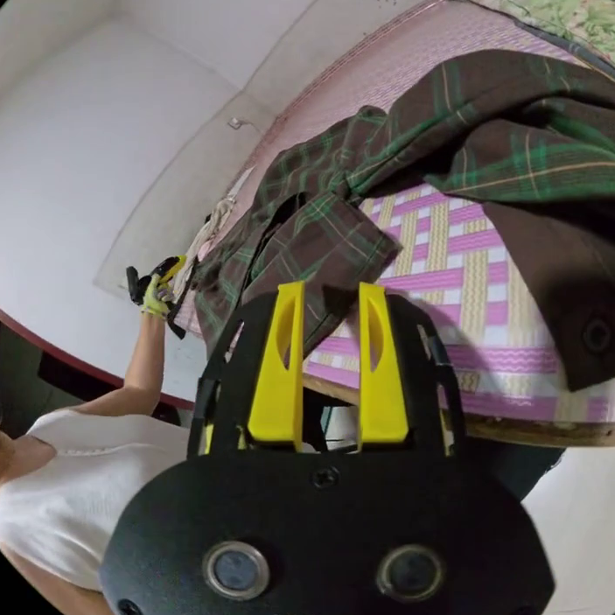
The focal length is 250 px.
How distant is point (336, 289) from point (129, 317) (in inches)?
63.93

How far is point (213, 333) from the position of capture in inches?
16.34

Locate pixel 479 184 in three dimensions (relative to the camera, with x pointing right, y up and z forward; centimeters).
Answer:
(11.2, 8.0, 12.3)

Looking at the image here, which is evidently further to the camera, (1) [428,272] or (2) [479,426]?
(1) [428,272]

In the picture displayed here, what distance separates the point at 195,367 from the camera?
5.156ft

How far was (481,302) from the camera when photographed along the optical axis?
0.12m

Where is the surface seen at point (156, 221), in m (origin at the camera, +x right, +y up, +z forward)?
(-1.026, 0.545, 1.425)

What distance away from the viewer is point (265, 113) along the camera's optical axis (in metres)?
1.80

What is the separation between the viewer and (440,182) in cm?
16.7

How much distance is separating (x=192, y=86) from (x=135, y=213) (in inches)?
46.17

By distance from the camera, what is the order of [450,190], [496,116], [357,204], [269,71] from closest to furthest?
[496,116] < [450,190] < [357,204] < [269,71]

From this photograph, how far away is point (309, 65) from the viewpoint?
1.31 metres

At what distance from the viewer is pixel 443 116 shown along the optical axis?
11.4 centimetres

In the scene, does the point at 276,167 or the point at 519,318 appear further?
the point at 276,167

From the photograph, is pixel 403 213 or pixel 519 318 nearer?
pixel 519 318

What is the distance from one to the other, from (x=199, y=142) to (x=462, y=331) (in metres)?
2.10

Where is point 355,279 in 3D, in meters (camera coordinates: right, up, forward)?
(0.040, 0.023, 0.200)

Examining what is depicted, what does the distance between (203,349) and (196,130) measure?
161.8cm

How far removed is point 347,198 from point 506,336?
222 mm

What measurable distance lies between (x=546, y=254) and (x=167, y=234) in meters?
1.82

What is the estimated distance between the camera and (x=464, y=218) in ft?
0.48

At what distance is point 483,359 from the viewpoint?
0.11 meters

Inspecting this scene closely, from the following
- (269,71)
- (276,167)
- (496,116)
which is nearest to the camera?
(496,116)
